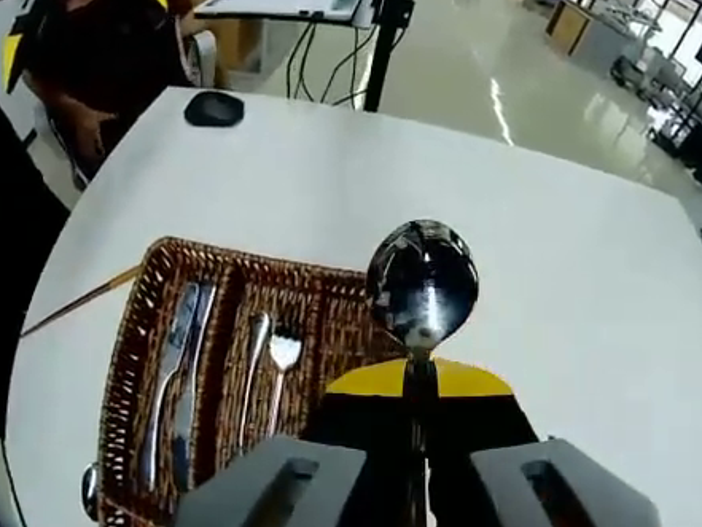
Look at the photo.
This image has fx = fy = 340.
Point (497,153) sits 49.4 cm from the camera.
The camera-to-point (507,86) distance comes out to 236.8 cm.
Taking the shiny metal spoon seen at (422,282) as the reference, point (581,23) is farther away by 266.1 cm.
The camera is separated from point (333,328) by 31.5 cm.
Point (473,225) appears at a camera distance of 41.0 cm.
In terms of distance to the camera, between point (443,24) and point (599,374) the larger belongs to point (443,24).
